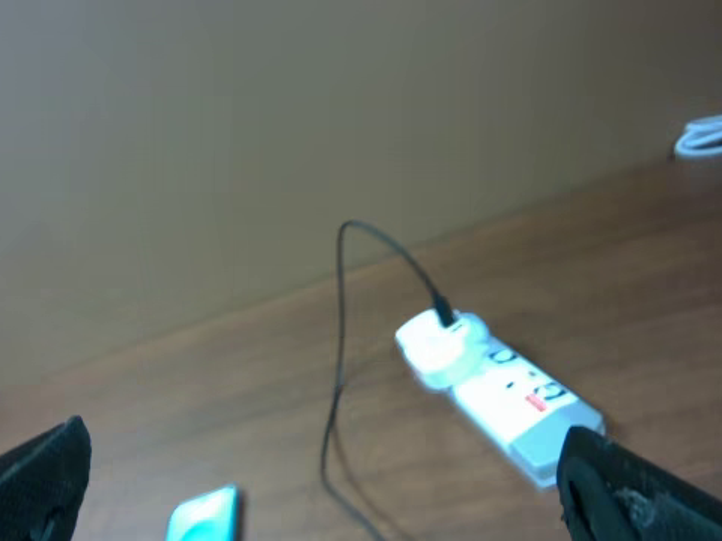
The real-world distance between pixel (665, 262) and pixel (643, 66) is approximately 9.4 in.
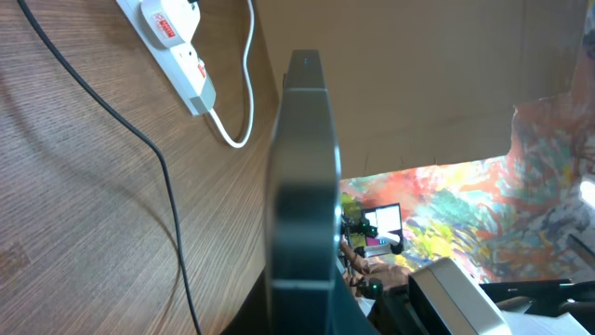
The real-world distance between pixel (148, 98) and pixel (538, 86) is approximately 37.5 in.
